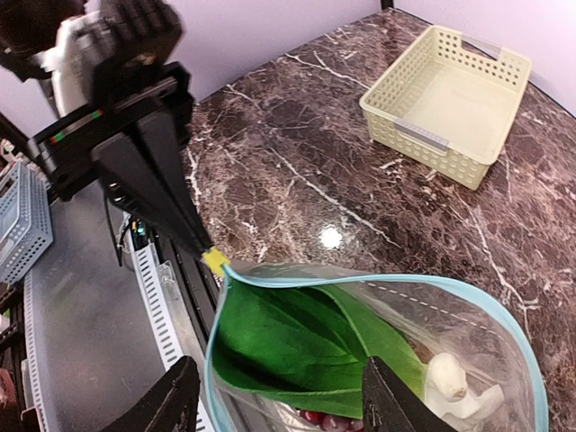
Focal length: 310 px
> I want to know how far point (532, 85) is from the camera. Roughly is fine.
44 centimetres.
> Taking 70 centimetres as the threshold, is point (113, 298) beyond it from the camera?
No.
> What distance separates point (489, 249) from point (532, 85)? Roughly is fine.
40 centimetres.
